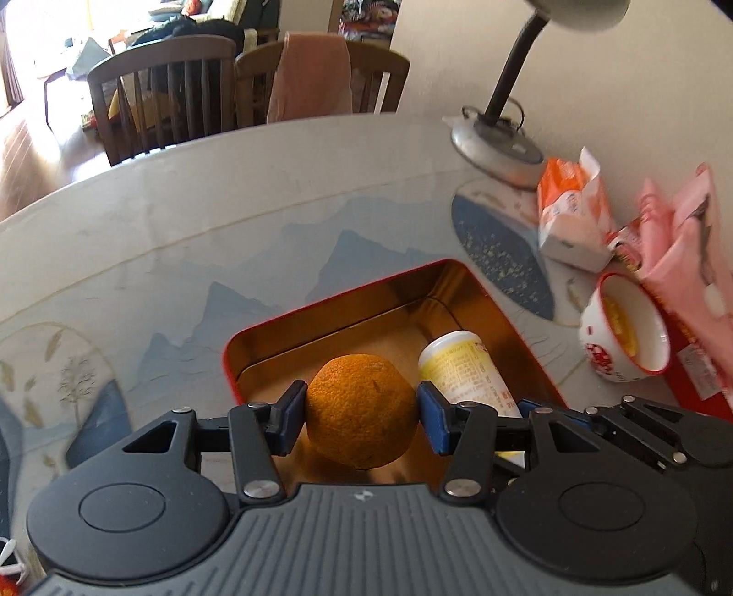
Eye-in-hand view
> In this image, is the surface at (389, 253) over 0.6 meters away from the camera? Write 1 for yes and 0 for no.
0
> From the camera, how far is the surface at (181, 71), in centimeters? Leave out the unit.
73.2
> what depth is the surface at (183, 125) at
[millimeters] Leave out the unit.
868
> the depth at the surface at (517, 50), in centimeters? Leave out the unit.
36.2
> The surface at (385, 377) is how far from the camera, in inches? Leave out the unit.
5.5
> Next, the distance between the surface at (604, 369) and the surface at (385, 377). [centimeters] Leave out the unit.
25.6
